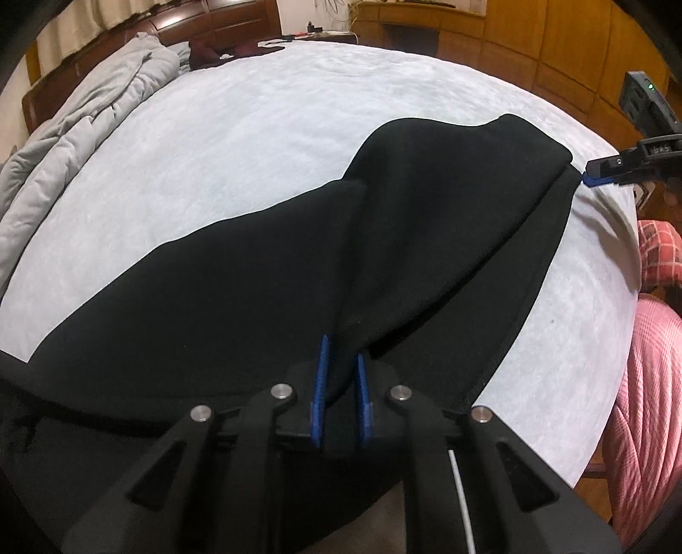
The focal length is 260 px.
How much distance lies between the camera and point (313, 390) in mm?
78

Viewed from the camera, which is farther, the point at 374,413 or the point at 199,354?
the point at 199,354

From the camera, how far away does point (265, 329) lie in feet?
0.415

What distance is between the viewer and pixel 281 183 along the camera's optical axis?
0.699ft

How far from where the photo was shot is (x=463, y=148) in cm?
17.9

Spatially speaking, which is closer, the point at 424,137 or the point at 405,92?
the point at 424,137

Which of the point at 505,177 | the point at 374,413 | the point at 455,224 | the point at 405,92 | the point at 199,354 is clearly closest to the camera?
the point at 374,413

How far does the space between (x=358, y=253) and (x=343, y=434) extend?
91mm

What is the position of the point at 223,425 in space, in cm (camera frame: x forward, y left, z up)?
(6.4, 3.6, -4.3)

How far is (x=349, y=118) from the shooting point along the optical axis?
28.2cm

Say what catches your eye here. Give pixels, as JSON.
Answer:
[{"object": "rumpled grey duvet", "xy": [73, 128]}]

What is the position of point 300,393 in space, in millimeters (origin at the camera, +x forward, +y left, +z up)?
(76, 13, -36)

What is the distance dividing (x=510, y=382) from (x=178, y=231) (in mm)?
268

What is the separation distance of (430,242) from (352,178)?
0.230ft

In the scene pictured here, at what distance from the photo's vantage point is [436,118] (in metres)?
0.280

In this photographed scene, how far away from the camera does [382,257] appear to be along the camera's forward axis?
13.7 cm

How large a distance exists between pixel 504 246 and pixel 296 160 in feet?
0.646

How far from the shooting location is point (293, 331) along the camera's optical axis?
4.92 inches
